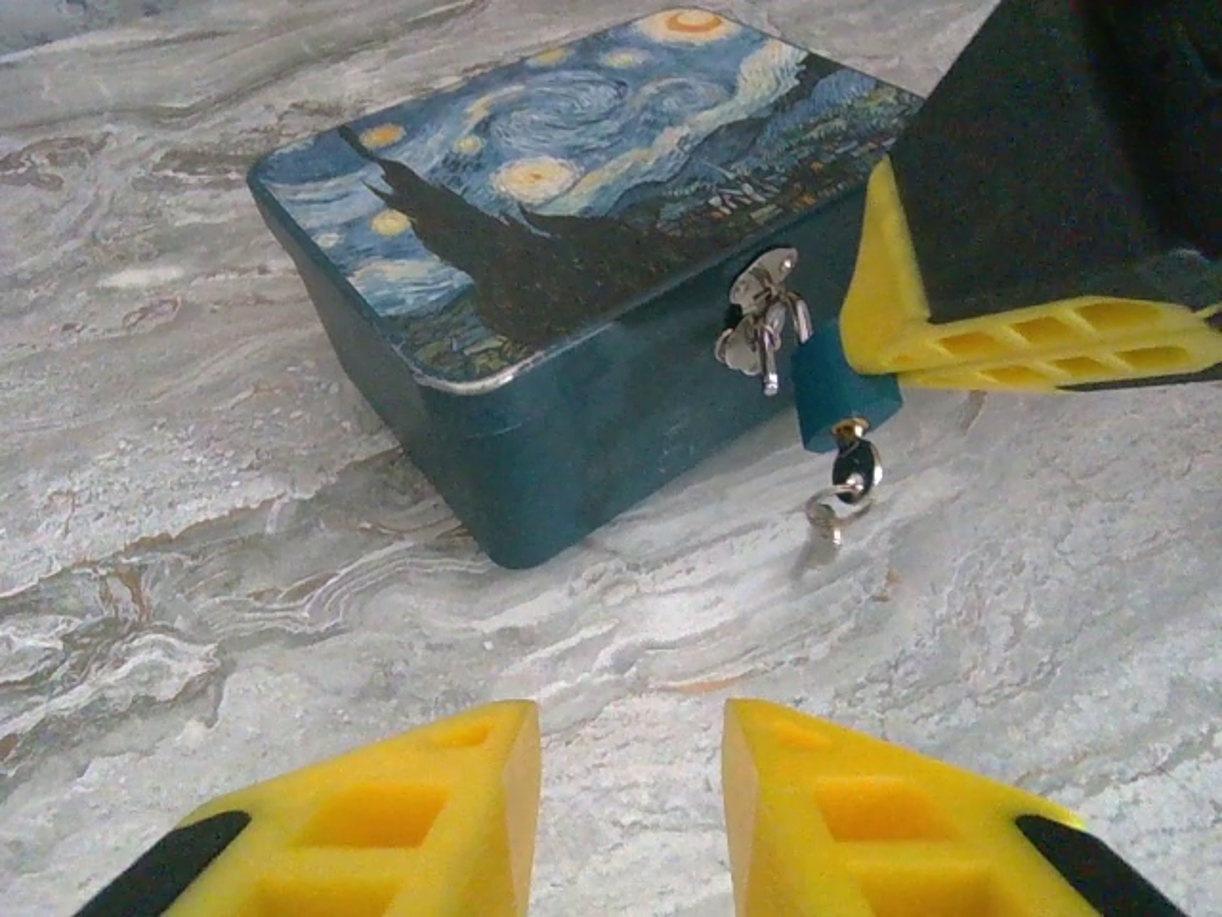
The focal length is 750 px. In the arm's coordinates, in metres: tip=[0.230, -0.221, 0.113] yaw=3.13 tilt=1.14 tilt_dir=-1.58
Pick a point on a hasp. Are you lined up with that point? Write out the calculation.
Hasp: pixel (764, 302)
Spot straight below the gripper: (635, 890)
Offset right in the image ~ 0.034 m
Offset up in the image ~ 0.118 m
Image right, in the arm's axes = (cos(yaw), sin(yaw)) = (cos(3.13), sin(3.13)) = (-1.000, 0.012)
Image up, in the arm's axes = (-sin(yaw), cos(yaw)) = (-0.012, -1.000)
Move = offset right * image right + offset up * image up = 0.034 * (-1.000, 0.012) + 0.118 * (-0.012, -1.000) = (-0.035, -0.118) m
New position = tip + move = (0.230, -0.221) + (-0.035, -0.118) = (0.195, -0.339) m
Distance to move = sqrt((-0.035)**2 + (-0.118)**2) = 0.123 m
Lined up (within 0.02 m)? 0.123 >= 0.02, so no
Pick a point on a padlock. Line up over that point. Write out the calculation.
Padlock: pixel (839, 392)
Spot straight below the gripper: (635, 890)
Offset right in the image ~ 0.044 m
Offset up in the image ~ 0.081 m
Image right, in the arm's axes = (cos(yaw), sin(yaw)) = (cos(3.13), sin(3.13)) = (-1.000, 0.012)
Image up, in the arm's axes = (-sin(yaw), cos(yaw)) = (-0.012, -1.000)
Move = offset right * image right + offset up * image up = 0.044 * (-1.000, 0.012) + 0.081 * (-0.012, -1.000) = (-0.045, -0.080) m
New position = tip + move = (0.230, -0.221) + (-0.045, -0.080) = (0.185, -0.301) m
Distance to move = sqrt((-0.045)**2 + (-0.080)**2) = 0.092 m
Lined up before the move (within 0.02 m)? 0.092 >= 0.02, so no
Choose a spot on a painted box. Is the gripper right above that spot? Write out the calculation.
Painted box: pixel (573, 249)
Spot straight below the gripper: (635, 890)
Offset right in the image ~ -0.013 m
Offset up in the image ~ 0.124 m
Image right, in the arm's axes = (cos(yaw), sin(yaw)) = (cos(3.13), sin(3.13)) = (-1.000, 0.012)
Image up, in the arm's axes = (-sin(yaw), cos(yaw)) = (-0.012, -1.000)
Move = offset right * image right + offset up * image up = -0.013 * (-1.000, 0.012) + 0.124 * (-0.012, -1.000) = (0.012, -0.124) m
New position = tip + move = (0.230, -0.221) + (0.012, -0.124) = (0.242, -0.345) m
Distance to move = sqrt(0.012**2 + (-0.124)**2) = 0.125 m
Lined up (within 0.02 m)? 0.125 >= 0.02, so no
